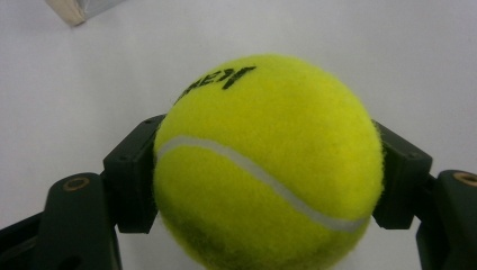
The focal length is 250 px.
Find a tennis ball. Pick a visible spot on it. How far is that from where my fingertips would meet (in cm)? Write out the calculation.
Where the fingertips would meet: at (257, 149), depth ≈ 11.2 cm
Tennis ball: at (269, 170), depth ≈ 5.6 cm
Forward = object depth − fingertip depth = 5.6 − 11.2 = -5.6 cm
Right of the fingertips ≈ -0.2 cm
Down from the fingertips ≈ 0.2 cm
Distance = √(forward² + right² + down²) = √((-5.6)² + (-0.2)² + 0.2²) = 5.6 cm
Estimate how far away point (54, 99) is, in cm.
15.6
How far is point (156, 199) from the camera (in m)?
0.071
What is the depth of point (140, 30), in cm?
15.4
